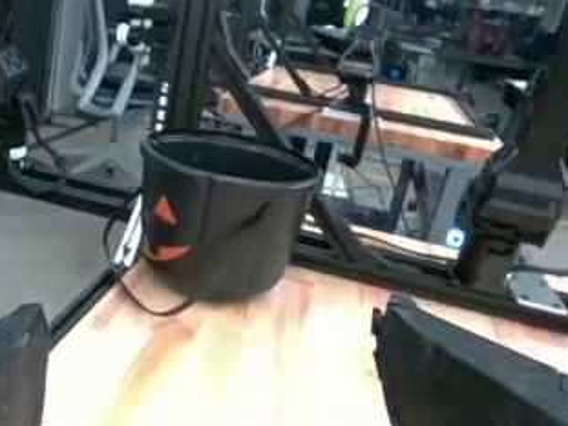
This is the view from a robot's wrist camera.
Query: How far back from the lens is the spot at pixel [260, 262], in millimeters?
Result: Around 558 mm
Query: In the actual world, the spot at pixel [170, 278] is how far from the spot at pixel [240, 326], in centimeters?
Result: Around 7.9 cm
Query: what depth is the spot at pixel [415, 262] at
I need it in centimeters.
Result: Around 73.0 cm
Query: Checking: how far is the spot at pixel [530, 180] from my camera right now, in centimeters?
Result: Around 62.8 cm
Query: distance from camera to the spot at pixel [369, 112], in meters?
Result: Around 1.665 m
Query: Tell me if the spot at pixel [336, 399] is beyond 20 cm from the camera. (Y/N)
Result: Y
